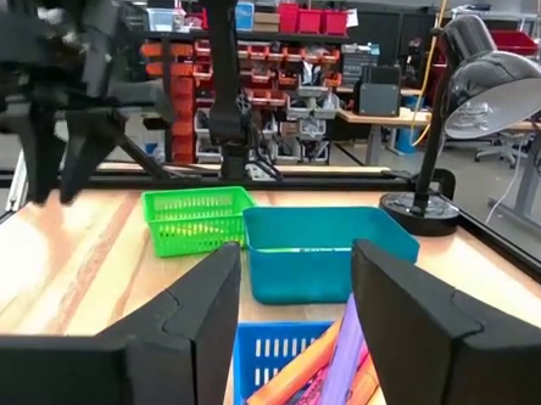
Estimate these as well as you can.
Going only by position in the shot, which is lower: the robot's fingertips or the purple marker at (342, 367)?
the purple marker at (342, 367)
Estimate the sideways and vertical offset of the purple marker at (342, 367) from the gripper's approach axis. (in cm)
4.9 right, 15.0 down
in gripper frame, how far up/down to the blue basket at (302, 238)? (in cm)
19.0 down
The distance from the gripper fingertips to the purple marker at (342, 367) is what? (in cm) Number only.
19.2
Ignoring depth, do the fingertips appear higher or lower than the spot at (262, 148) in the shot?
lower
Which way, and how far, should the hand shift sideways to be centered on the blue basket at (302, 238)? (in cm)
5.3 right
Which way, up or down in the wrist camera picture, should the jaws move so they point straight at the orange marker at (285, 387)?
down
